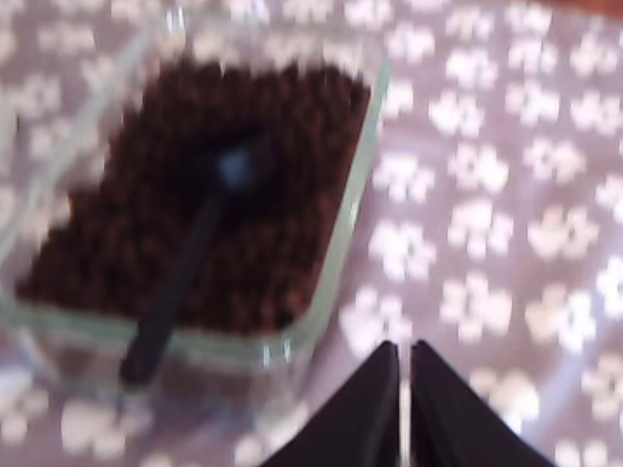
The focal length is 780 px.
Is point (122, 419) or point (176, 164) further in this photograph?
point (176, 164)

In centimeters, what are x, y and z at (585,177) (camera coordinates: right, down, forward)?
(13.9, -2.8, 38.8)

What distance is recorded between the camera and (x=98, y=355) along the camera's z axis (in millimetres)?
272

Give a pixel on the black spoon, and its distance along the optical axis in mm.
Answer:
(186, 257), 272 mm

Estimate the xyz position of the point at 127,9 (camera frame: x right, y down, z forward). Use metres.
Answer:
(-0.111, -0.137, 0.489)

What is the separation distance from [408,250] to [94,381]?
0.466 feet

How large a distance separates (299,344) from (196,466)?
69mm

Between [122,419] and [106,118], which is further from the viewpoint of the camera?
[106,118]

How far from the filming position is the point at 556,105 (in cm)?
42.8

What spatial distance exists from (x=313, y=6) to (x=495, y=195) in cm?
19.3

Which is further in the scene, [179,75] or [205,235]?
[179,75]

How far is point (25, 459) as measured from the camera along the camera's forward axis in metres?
0.29

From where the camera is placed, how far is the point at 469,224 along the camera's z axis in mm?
366

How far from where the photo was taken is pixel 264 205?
0.32 metres

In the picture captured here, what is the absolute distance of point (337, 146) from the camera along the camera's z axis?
34.5 cm

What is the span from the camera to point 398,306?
0.33 m

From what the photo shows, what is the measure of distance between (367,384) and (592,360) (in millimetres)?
231

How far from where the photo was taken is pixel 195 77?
1.243 feet
